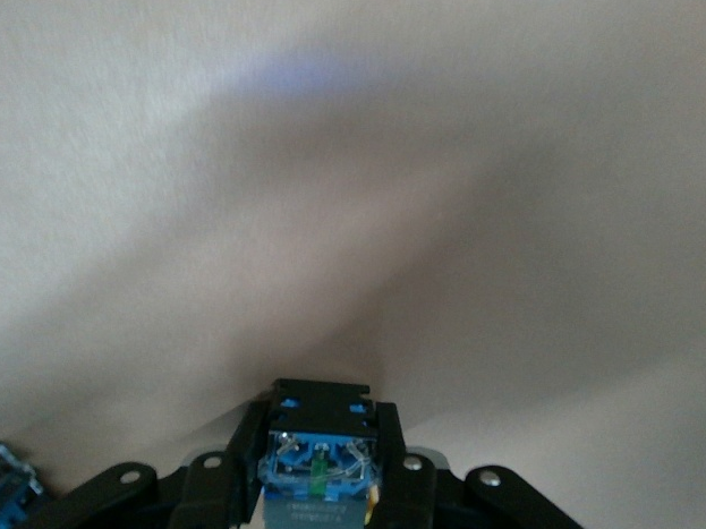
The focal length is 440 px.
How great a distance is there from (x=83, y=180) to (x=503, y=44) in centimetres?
13.0

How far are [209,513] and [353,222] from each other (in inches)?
3.42

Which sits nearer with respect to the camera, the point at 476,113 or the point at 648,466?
the point at 476,113

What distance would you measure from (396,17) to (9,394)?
6.83 inches

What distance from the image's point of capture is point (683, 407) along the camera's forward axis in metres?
0.172

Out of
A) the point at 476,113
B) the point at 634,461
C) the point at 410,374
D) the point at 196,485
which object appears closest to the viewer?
the point at 196,485

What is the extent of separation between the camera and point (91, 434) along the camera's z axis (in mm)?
154

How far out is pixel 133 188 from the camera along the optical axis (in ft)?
0.429

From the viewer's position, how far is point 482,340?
0.511ft

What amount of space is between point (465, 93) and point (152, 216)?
102 millimetres

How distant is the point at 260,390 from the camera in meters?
0.155

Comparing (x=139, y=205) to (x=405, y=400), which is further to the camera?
(x=405, y=400)

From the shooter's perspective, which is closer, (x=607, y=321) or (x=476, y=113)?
(x=476, y=113)

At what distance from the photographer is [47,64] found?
11.9cm

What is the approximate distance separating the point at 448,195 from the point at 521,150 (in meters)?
0.027

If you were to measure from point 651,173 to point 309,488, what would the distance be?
14.8cm

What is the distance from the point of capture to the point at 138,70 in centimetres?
12.2

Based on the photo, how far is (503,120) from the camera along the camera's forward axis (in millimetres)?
134

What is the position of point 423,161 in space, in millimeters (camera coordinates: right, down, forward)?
(22, -32, 135)

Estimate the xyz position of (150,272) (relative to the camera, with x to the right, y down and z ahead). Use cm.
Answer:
(-6.4, 0.3, 13.9)

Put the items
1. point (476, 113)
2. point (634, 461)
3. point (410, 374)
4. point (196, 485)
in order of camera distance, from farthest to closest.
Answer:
point (634, 461) → point (410, 374) → point (476, 113) → point (196, 485)

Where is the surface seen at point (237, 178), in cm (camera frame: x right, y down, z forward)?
(-3.5, -2.6, 13.2)

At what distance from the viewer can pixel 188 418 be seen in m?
0.156
